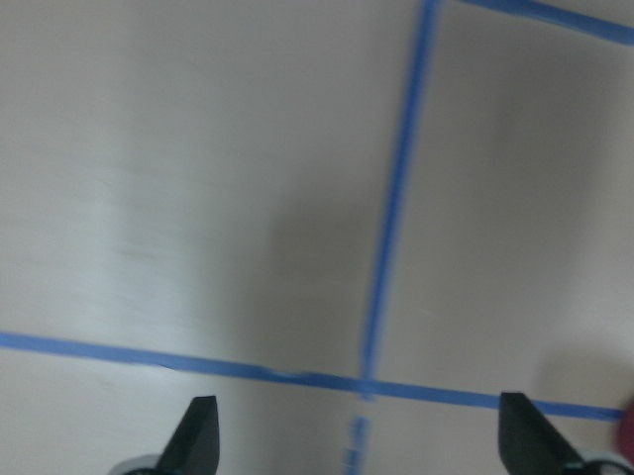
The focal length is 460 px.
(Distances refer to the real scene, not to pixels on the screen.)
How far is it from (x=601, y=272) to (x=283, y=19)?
0.847 ft

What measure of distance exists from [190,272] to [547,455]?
22.0cm

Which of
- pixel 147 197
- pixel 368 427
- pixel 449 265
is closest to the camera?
pixel 147 197

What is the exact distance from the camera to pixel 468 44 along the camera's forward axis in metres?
0.257

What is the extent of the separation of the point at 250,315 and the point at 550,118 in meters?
0.218

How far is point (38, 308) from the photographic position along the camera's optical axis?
277mm

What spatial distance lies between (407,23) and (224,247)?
0.537 feet

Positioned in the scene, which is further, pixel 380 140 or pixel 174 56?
pixel 380 140

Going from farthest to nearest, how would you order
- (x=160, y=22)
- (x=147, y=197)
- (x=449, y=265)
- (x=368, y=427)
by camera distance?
(x=368, y=427) → (x=449, y=265) → (x=147, y=197) → (x=160, y=22)

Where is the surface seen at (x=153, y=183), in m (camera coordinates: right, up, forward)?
(-0.098, 0.030, 0.263)

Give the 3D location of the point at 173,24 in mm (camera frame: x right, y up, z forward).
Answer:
(-78, 110, 239)

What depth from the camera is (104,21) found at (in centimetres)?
23.5

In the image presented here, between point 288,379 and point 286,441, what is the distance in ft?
0.165

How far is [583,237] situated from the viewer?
30.1 cm

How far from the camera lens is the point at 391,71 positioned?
0.258 metres

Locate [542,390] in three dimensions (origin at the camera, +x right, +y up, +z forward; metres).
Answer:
(0.157, -0.111, 0.334)

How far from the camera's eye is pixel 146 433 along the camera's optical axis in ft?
1.017

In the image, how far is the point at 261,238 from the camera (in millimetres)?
279

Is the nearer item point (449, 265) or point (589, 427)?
point (449, 265)

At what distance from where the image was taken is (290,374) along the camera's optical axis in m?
0.309

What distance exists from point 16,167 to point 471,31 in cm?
26.0

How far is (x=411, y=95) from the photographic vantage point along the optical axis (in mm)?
263

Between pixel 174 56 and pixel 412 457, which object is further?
pixel 412 457
